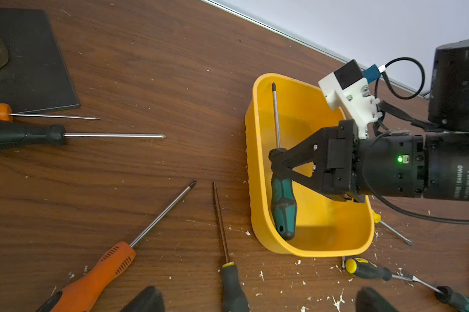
How far from the camera would you say the black-and-yellow screwdriver near (235, 303) is? Reply in plain English. Along the camera's viewing axis, the black-and-yellow screwdriver near (235, 303) is 9 in out.
Am I to the right of the black-and-yellow screwdriver near (235, 303), meaning I should slide left? Reply YES or NO. YES
How far off is the green-and-black-handled screwdriver near (283, 204) from the hand's fingertips? Reply in plain English. The distance separating the green-and-black-handled screwdriver near (283, 204) from the fingertips is 7 in.
